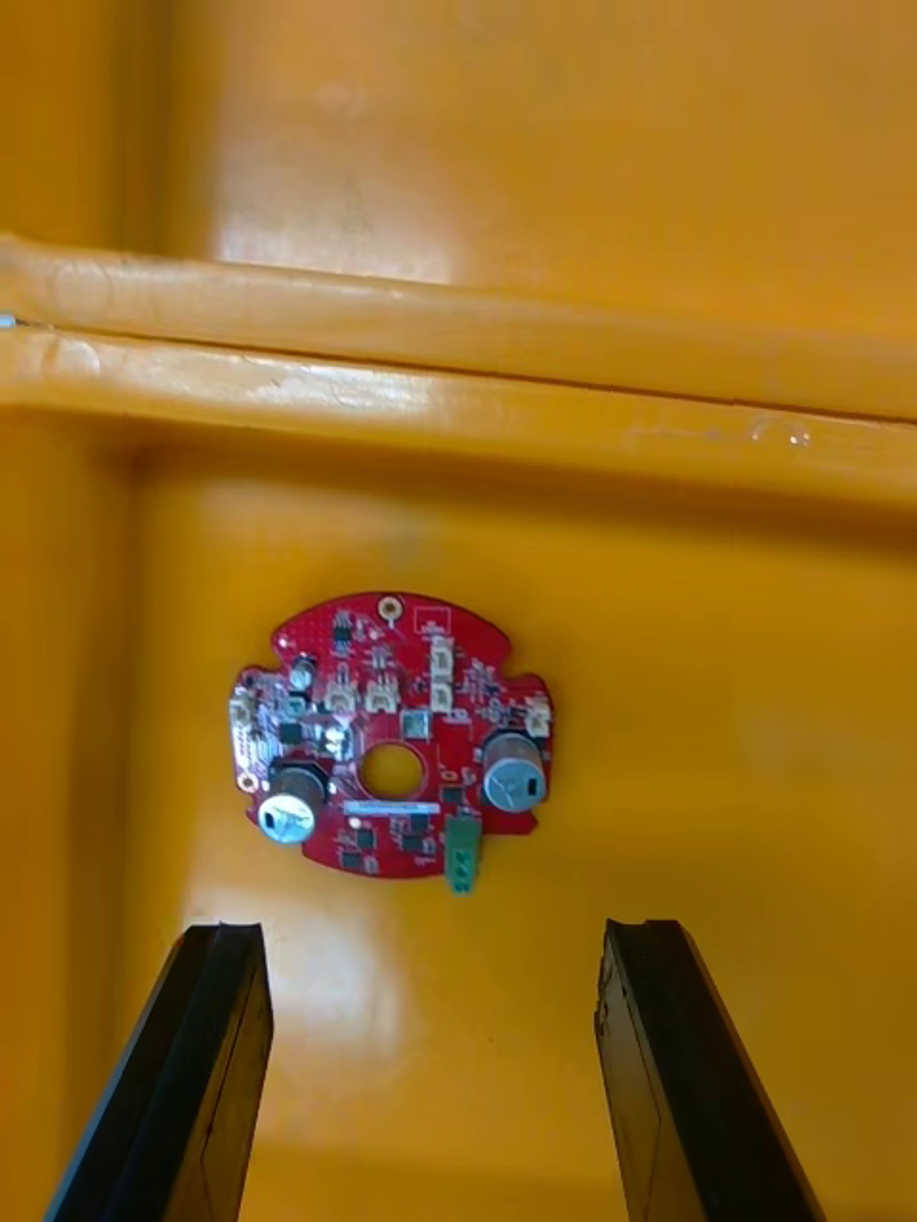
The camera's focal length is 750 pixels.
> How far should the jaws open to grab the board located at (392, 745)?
That'd be about 90 mm.
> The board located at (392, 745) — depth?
216 mm or so.
